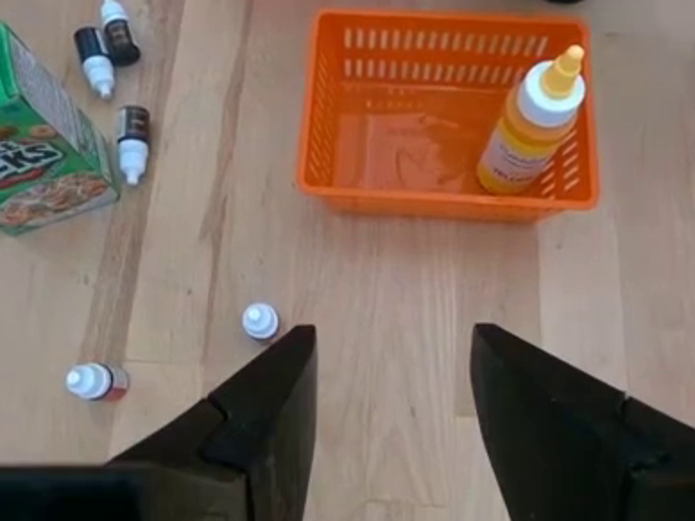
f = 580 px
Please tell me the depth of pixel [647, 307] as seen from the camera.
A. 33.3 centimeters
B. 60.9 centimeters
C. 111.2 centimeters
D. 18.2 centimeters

A. 33.3 centimeters

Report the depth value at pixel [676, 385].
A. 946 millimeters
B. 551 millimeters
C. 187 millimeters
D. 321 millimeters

D. 321 millimeters

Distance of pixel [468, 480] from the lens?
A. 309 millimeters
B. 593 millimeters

A. 309 millimeters

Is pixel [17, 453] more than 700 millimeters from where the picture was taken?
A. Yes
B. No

B. No

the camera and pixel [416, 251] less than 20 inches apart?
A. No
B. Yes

B. Yes

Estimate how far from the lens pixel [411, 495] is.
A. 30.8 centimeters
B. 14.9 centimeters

A. 30.8 centimeters

